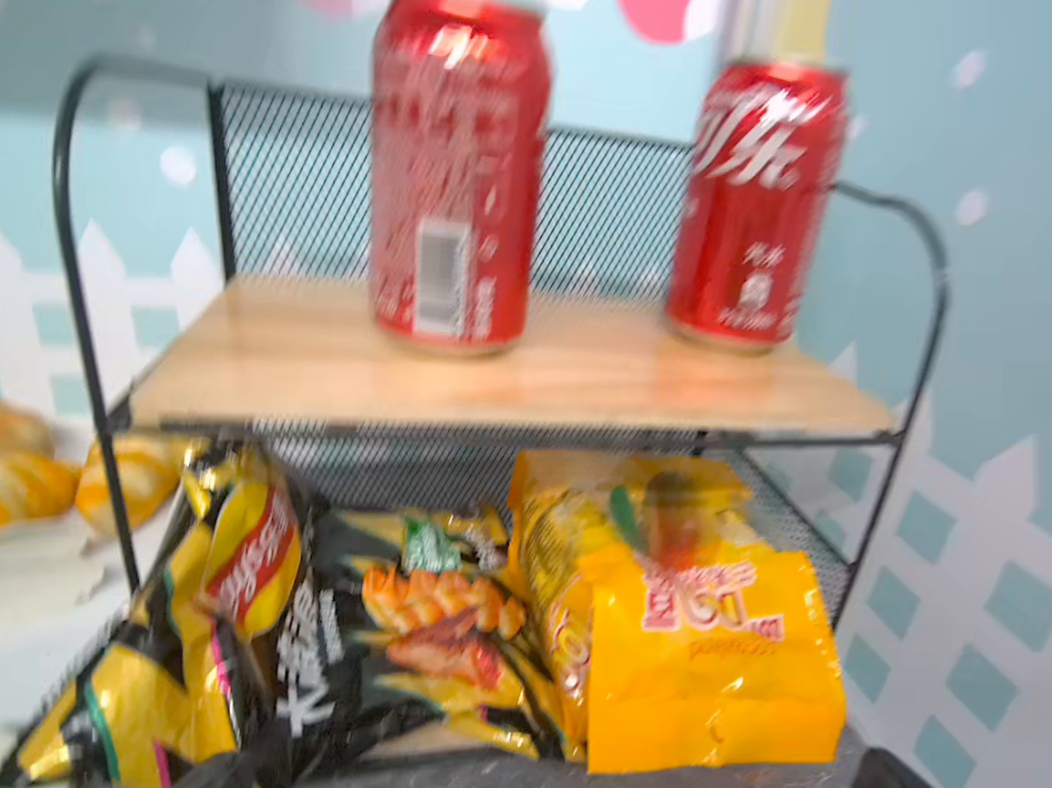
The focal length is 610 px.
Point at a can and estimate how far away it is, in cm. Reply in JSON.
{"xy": [458, 61], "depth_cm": 19.5}
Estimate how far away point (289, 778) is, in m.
0.209
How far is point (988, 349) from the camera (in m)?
0.301
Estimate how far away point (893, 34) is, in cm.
35.1
